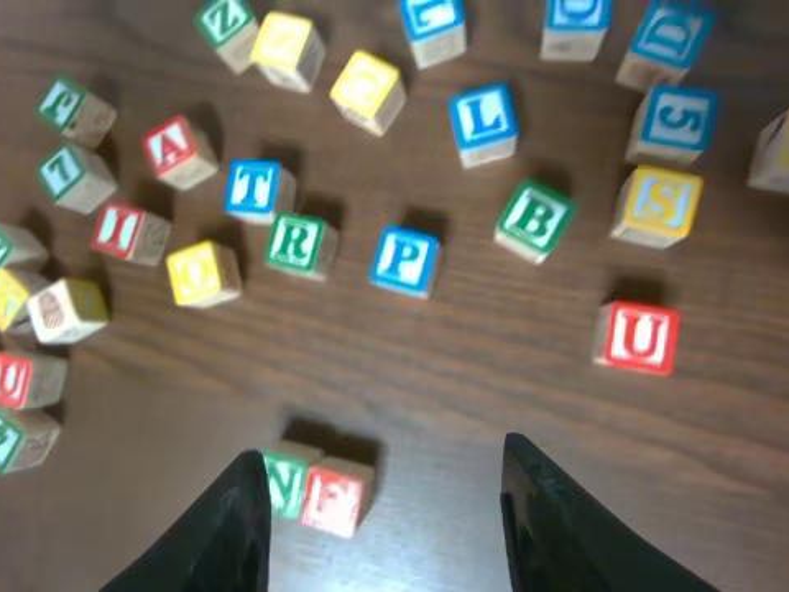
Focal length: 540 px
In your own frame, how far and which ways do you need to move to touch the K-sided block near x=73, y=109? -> 19.1 cm left, then 3.8 cm up, then 28.3 cm forward
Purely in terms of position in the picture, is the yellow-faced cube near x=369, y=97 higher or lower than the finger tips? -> Higher
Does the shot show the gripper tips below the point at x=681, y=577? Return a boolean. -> False
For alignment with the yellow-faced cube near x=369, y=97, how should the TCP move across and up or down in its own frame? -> 0.2 cm left, then 4.7 cm up
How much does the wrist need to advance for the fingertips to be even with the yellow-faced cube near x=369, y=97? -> About 24.0 cm
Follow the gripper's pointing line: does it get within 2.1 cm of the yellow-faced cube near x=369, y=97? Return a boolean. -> False
